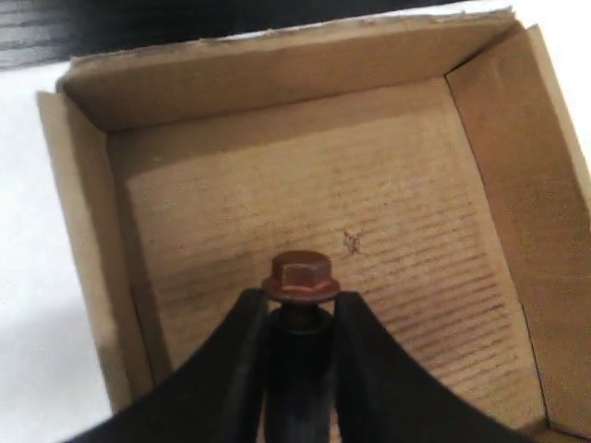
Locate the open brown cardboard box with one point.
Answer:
(277, 75)

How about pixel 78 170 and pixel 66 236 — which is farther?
pixel 66 236

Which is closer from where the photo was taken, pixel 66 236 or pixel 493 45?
pixel 66 236

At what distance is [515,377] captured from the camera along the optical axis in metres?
0.178

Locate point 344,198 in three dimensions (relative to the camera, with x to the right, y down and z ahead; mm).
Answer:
(18, -1, 170)

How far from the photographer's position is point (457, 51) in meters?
0.167

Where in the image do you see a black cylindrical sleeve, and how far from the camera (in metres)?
(297, 369), 0.105 metres

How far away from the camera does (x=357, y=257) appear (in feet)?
0.552

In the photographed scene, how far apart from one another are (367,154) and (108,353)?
0.112m

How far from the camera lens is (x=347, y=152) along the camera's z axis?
173 millimetres

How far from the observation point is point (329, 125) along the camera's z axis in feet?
0.567

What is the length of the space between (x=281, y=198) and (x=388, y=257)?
0.152 ft

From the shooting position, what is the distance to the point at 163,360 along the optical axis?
0.143 meters

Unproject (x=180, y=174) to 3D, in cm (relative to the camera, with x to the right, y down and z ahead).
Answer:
(-3.9, -0.9, 15.4)

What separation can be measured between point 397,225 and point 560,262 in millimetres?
57

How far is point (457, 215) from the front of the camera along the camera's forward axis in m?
0.183

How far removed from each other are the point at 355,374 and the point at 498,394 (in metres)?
0.118

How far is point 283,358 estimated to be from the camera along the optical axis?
106 mm

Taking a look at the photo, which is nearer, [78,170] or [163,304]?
[78,170]
